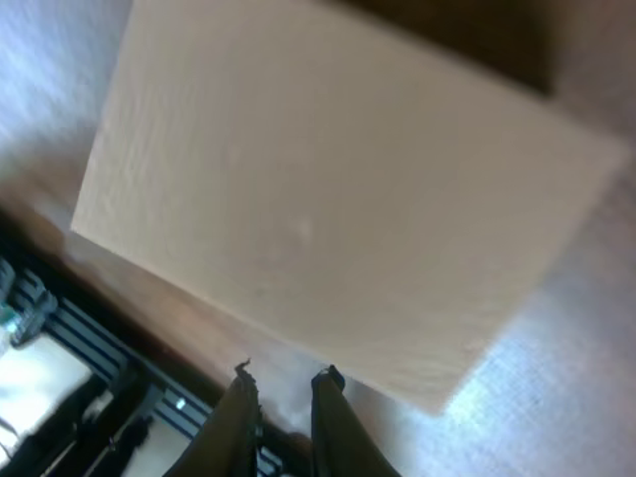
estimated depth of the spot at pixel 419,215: 177 millimeters
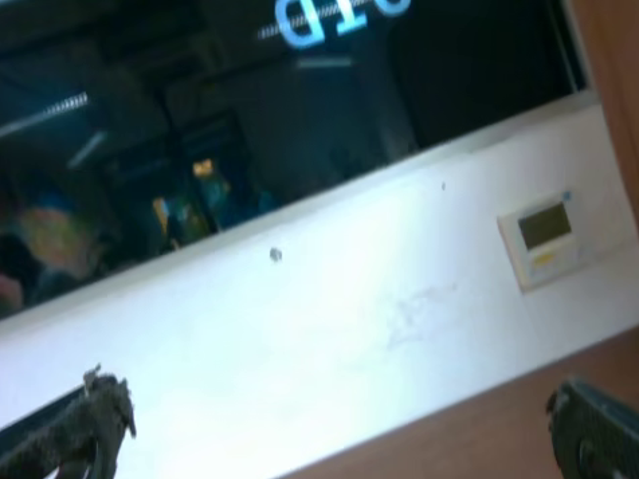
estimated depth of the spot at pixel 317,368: 681 millimeters
